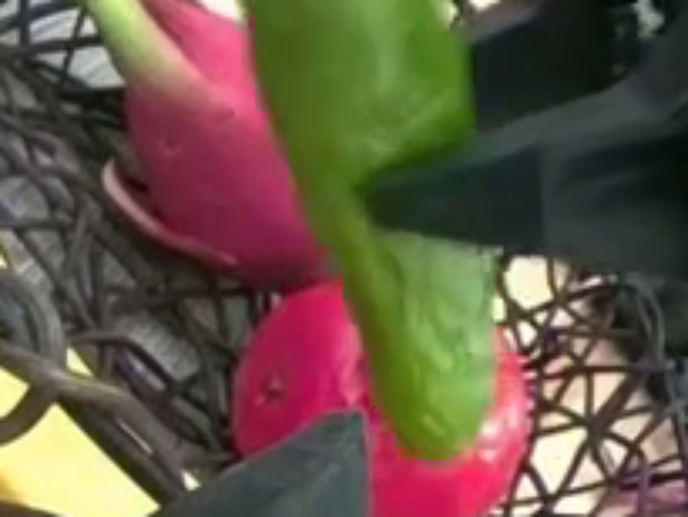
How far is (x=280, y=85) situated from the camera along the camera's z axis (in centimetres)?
20.1

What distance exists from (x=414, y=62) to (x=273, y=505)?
12.9cm

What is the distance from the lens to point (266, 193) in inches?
12.39

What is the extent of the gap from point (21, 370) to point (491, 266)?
0.119 metres

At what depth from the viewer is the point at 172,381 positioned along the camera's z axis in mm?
330

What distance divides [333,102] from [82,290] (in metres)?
0.144

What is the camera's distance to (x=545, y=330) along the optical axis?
39.7 centimetres

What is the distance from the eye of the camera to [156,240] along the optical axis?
34.6 centimetres

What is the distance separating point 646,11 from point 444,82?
7.9 centimetres

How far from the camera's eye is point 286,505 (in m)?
0.085

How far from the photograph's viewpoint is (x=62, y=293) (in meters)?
0.315

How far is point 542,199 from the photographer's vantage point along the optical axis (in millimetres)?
205

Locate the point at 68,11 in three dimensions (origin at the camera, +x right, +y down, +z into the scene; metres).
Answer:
(-0.083, -0.077, 0.363)

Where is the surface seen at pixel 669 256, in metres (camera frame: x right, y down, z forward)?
(0.066, 0.000, 0.215)

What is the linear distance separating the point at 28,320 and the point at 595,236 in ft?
0.367

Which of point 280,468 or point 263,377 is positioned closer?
point 280,468

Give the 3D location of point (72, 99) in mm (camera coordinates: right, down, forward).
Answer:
(-81, -49, 360)

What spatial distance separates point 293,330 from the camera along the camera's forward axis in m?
0.303

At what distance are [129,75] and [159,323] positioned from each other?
7.4 cm
